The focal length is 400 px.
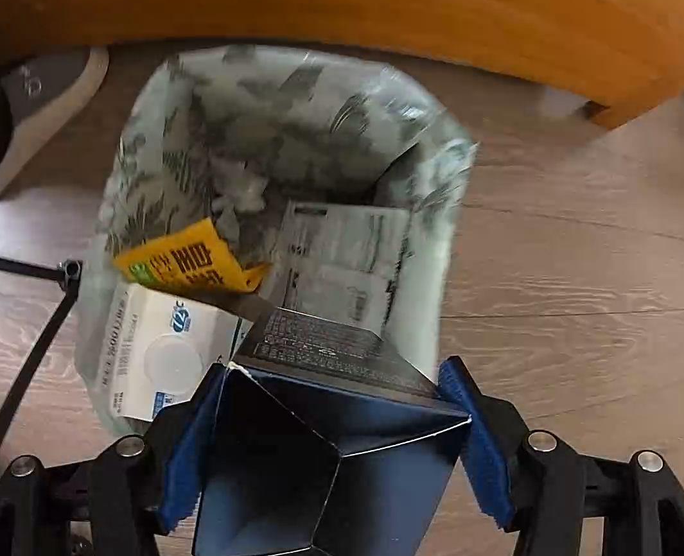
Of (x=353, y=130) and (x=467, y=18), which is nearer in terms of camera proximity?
(x=353, y=130)

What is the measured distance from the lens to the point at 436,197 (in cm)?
23.0

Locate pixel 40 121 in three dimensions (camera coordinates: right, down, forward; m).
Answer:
(-0.374, -0.190, 0.356)

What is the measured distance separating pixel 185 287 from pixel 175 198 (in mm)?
107

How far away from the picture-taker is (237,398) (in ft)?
0.30

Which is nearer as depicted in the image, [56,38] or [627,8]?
[627,8]

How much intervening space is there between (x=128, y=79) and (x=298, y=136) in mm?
326

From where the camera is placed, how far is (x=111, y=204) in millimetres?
211

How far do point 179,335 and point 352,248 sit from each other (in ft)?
0.57

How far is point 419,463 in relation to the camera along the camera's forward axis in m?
0.09

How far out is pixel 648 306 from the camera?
54.8cm

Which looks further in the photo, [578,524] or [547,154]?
[547,154]

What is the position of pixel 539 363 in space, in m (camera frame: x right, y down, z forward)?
(0.274, 0.120, 0.492)

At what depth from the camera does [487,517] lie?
18.04 inches

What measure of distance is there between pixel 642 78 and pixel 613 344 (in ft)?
1.36

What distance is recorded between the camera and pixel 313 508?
0.09m

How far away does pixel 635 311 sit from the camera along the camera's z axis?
539 millimetres
